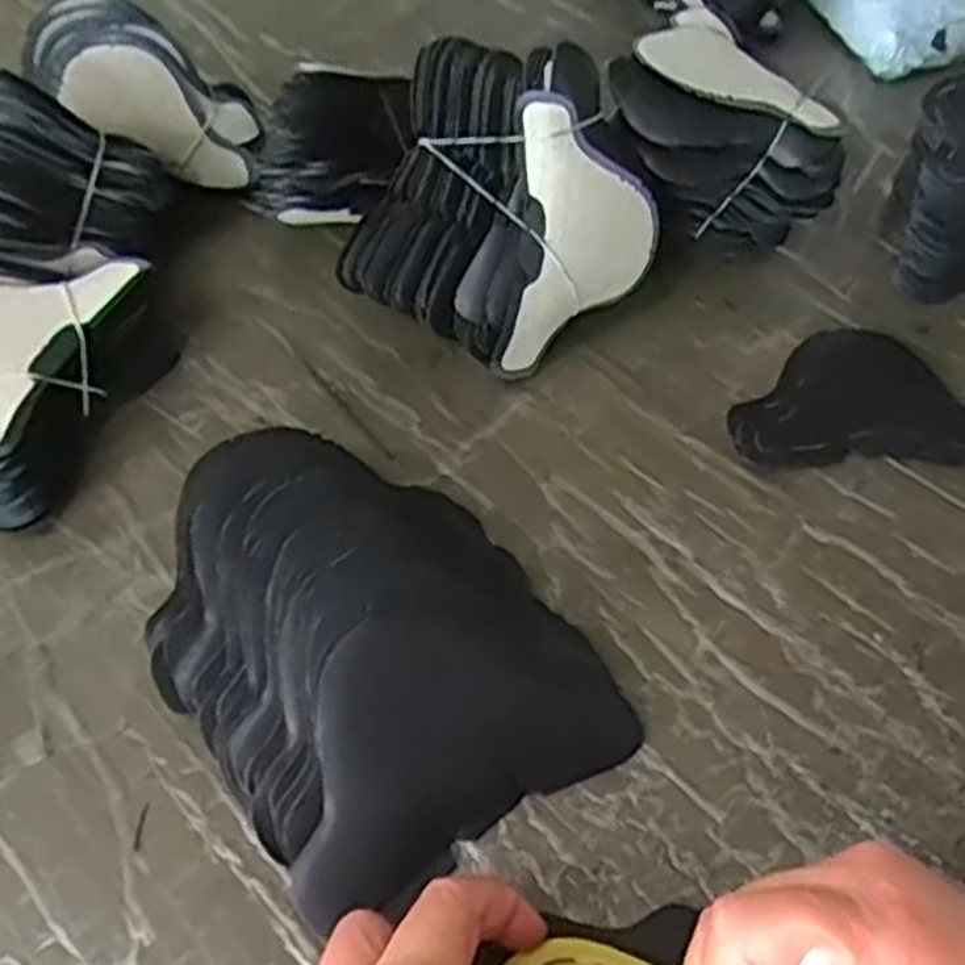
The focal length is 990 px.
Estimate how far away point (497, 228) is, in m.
0.458
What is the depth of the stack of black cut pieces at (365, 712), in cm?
39.6
